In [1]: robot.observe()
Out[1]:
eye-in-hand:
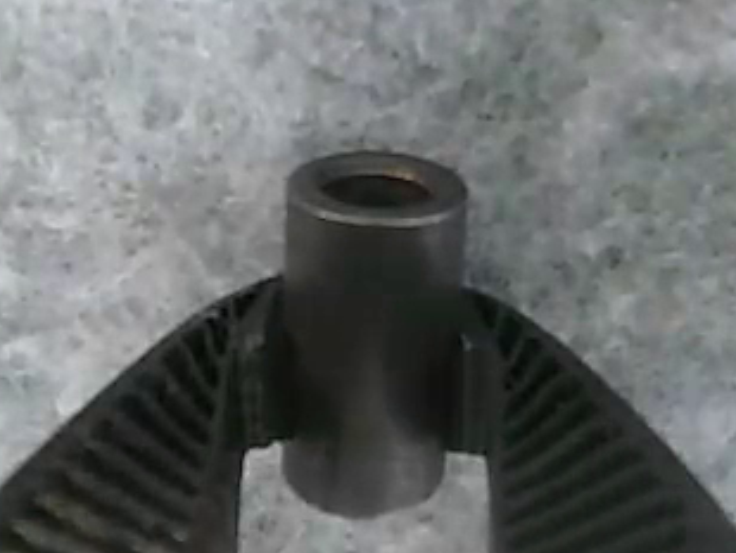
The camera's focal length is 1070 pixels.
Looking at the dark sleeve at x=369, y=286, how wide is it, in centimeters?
1.8 centimetres

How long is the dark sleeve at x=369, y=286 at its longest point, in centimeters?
4.0 centimetres

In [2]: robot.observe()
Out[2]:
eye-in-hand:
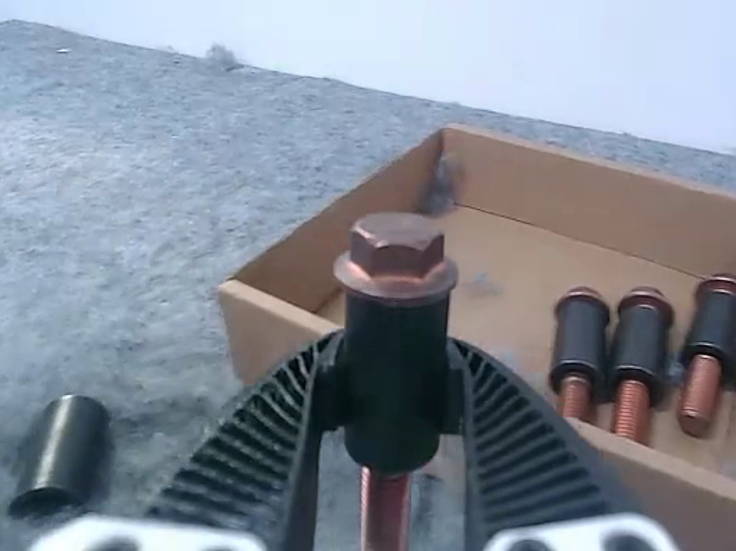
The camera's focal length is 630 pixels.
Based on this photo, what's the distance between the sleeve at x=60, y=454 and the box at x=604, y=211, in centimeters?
21.5 centimetres

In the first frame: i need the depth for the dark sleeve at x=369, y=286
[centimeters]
10.7 centimetres

